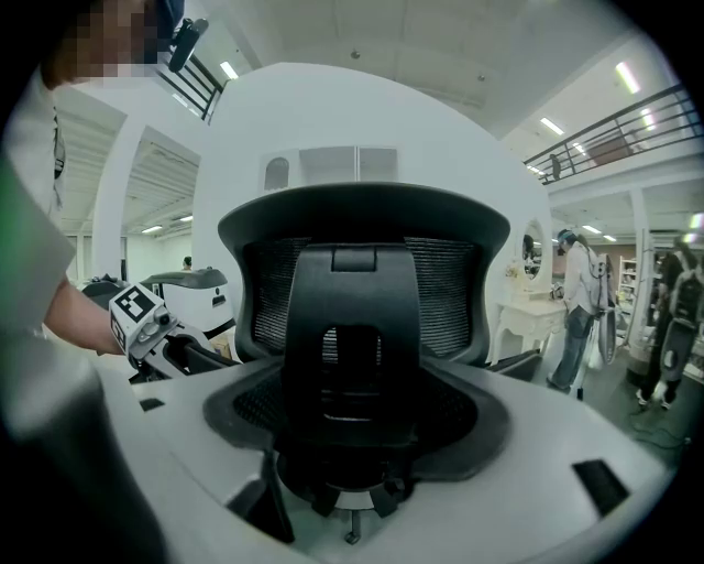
Prompt: Could you estimate how far point <212, 243> is from the camera? [mm] Reply in plain English.
Response: Its depth is about 1267 mm.

Prompt: Could you check if point <487, 285> is closer to the camera than 600 mm? Answer yes or no.
Response: no

Prompt: When you look at this photo, can you tell me which of the two, point <361, 172> or point <312, 148>, is positioned farther away from the camera that took it? Reply in plain English.
Response: Farther: point <361, 172>

Prompt: camera to point <272, 160> distance pls
[mm] Reply in plain English.
Response: Maybe 988 mm.

Prompt: Tell me how far into the scene point <286, 141> sits, measured from the camera. [mm] Reply in plain English.
Response: That's 1120 mm.

